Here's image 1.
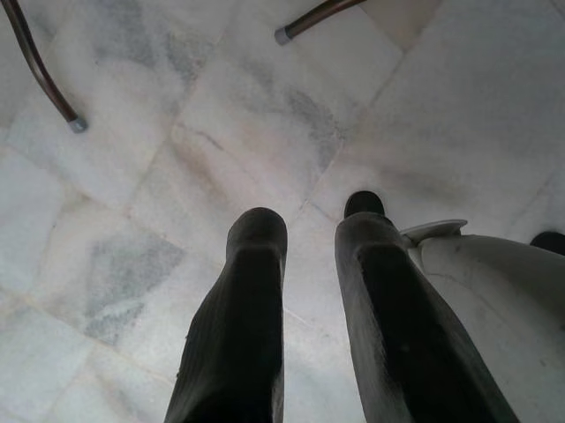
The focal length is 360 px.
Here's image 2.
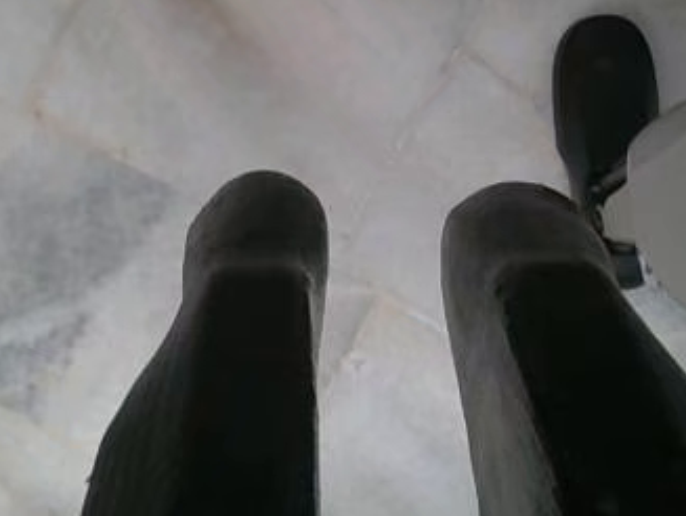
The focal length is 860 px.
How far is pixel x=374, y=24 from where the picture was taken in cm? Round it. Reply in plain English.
Depth: 58 centimetres.
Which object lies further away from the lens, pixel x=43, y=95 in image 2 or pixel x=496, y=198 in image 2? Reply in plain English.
I think pixel x=43, y=95 in image 2.
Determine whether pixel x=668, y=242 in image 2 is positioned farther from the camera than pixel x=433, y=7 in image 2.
no
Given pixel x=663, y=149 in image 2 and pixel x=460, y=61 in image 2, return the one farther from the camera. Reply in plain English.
Pixel x=460, y=61 in image 2 lies farther out.
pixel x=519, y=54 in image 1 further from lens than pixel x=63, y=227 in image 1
no
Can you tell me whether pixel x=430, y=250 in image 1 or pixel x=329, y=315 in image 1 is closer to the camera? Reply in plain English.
The nearer one is pixel x=430, y=250 in image 1.
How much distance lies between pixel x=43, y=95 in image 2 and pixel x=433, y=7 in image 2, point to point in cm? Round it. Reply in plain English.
Around 29 centimetres.
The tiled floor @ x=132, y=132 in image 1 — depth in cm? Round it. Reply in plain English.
Somewhere near 61 centimetres.
